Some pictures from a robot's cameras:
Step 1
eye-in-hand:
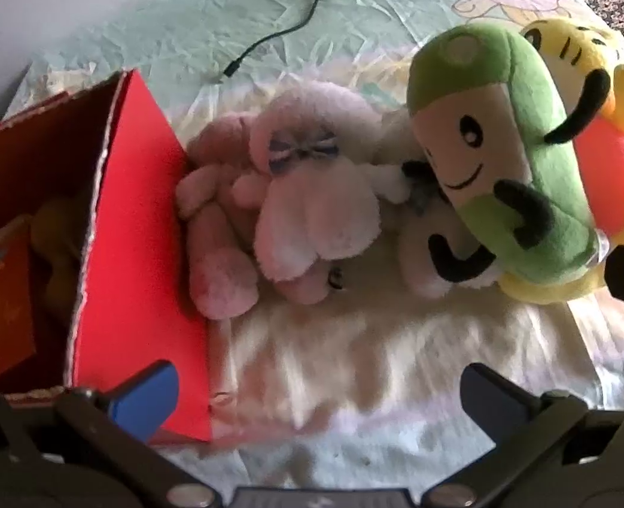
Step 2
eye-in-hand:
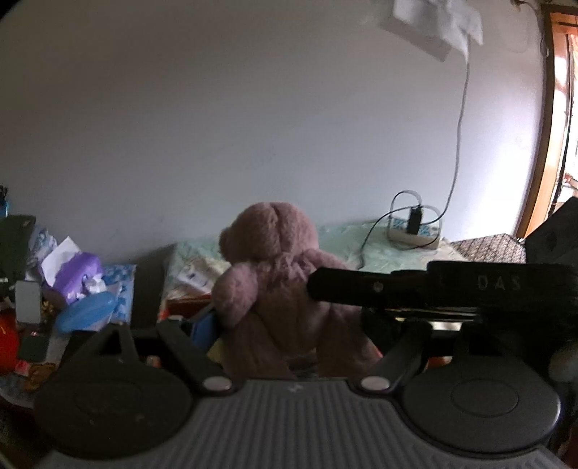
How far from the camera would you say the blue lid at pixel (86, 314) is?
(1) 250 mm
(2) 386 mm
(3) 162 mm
2
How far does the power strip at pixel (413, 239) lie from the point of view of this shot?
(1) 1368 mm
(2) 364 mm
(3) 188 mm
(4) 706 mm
4
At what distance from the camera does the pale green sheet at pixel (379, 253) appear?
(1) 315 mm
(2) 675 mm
2
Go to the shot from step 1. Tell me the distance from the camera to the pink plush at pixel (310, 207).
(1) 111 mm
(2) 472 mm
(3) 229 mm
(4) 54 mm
3
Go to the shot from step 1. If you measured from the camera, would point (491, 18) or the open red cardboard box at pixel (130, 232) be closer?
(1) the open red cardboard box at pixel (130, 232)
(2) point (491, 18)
1
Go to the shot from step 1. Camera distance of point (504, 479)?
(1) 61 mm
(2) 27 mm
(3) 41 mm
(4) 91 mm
1
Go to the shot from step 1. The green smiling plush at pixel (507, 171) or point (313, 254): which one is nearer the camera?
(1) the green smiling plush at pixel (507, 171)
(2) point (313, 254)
1
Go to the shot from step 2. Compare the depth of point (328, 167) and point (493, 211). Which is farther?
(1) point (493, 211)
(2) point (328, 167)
1
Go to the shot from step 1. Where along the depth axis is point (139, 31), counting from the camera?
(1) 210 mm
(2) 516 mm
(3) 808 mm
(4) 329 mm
2
